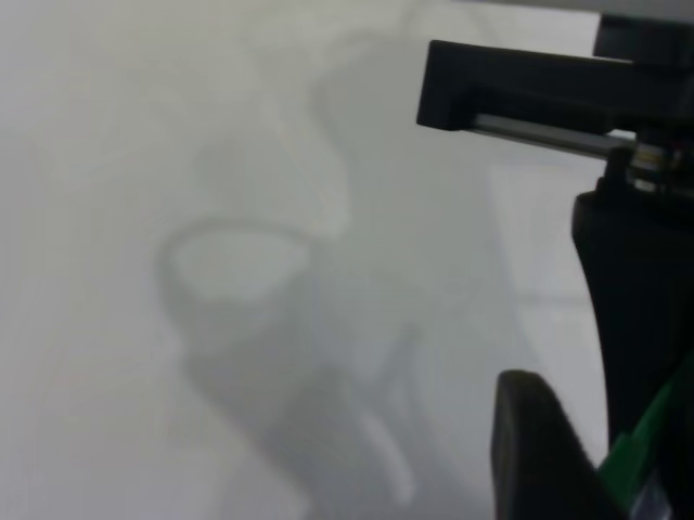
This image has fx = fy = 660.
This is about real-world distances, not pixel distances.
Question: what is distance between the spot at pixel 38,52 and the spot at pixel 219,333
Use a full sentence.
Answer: From the spot at pixel 38,52 to the spot at pixel 219,333 it is 13.4 cm.

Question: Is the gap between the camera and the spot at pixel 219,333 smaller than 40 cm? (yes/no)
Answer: yes

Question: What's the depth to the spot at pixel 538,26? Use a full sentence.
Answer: The z-distance from the camera to the spot at pixel 538,26 is 33.6 cm.

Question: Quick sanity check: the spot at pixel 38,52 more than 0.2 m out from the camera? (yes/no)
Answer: yes

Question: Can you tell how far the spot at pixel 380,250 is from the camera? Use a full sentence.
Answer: The camera is separated from the spot at pixel 380,250 by 25.2 cm.

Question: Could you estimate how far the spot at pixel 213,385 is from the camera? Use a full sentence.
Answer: The distance from the camera to the spot at pixel 213,385 is 21.5 cm.

